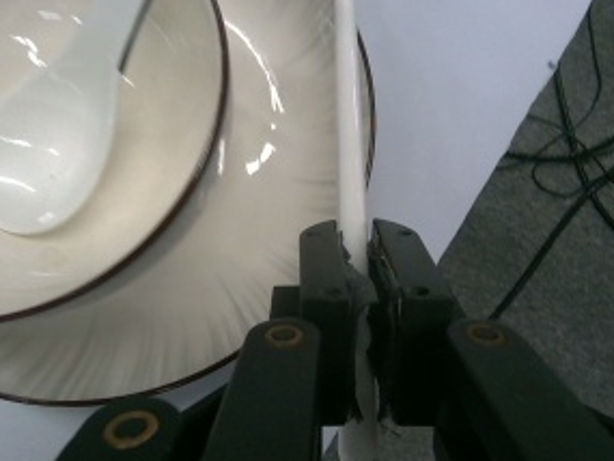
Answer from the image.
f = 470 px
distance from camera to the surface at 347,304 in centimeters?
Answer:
Around 7.8 cm
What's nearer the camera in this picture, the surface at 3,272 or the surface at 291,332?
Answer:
The surface at 291,332
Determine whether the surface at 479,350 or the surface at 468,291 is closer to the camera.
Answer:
The surface at 479,350
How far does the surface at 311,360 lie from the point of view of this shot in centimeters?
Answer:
Around 6.5 cm
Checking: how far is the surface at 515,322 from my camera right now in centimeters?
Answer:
Around 82.2 cm
